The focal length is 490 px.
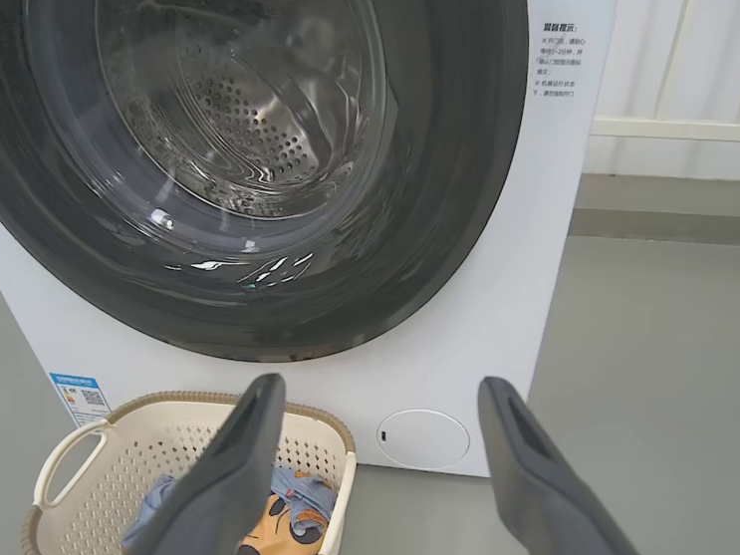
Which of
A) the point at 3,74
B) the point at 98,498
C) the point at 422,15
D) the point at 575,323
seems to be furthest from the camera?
the point at 575,323

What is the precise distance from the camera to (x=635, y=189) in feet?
3.952

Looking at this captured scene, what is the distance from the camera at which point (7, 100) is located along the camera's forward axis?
396 millimetres

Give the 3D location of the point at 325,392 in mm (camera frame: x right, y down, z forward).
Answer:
(-48, 124, 527)

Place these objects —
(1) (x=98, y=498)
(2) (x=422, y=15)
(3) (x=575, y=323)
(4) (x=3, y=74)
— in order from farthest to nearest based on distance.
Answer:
(3) (x=575, y=323)
(1) (x=98, y=498)
(4) (x=3, y=74)
(2) (x=422, y=15)

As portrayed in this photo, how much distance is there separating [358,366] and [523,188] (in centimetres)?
23.7

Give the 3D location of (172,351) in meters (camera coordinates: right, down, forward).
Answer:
(-0.214, 0.080, 0.529)

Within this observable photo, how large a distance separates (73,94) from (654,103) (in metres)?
1.167

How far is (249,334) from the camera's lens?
44.9 cm

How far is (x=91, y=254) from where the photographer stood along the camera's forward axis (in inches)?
17.33

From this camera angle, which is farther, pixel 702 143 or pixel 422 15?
pixel 702 143

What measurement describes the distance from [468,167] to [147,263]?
0.292 m

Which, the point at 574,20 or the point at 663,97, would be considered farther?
the point at 663,97

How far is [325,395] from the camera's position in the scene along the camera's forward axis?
530 mm

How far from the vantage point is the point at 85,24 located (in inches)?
15.64

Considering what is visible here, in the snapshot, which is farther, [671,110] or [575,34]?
[671,110]

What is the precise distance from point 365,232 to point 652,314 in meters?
0.704

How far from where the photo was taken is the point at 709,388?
0.711m

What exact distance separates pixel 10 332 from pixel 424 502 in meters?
0.801

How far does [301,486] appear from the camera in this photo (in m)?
0.490

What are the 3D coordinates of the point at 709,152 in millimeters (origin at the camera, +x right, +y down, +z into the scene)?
(844, -310, 1228)

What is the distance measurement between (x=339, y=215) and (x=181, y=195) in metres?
0.158

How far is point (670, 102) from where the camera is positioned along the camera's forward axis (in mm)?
1122
